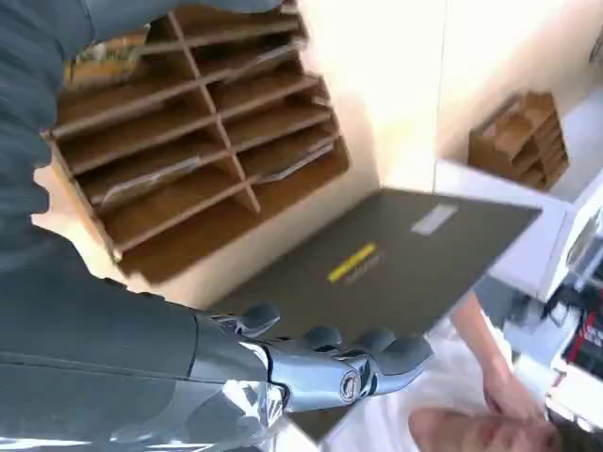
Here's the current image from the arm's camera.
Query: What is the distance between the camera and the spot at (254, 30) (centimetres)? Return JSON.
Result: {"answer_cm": 32.9}
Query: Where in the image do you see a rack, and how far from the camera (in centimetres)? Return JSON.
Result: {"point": [189, 141], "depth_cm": 32.5}
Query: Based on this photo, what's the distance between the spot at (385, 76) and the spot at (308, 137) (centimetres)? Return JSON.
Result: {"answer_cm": 20.1}
